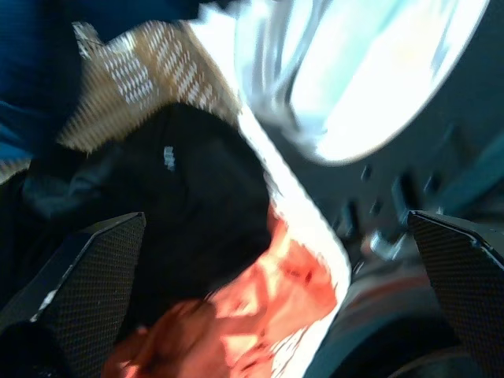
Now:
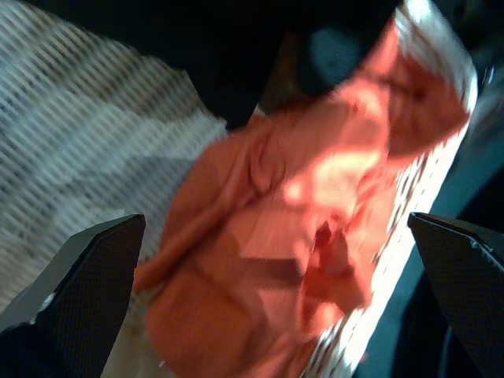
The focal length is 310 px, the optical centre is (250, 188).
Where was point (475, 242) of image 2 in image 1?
on the gripper
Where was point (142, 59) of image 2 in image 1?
hidden
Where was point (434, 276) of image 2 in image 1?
on the gripper
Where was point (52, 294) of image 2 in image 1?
on the gripper
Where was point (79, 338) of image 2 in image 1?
on the gripper
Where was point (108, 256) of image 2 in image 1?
on the gripper
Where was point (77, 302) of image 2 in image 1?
on the gripper
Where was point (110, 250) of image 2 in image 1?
on the gripper
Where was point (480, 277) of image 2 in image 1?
on the gripper
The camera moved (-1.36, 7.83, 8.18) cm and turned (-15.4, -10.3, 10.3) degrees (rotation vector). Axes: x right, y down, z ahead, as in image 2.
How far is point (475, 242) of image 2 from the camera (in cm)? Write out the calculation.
Same point in image 1: it moves with the camera, so can't triangulate
Depth by eye ~ 7.3 cm
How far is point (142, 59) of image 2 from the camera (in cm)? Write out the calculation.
Same point in image 1: hidden, so can't triangulate
Depth by eye ~ 19.6 cm
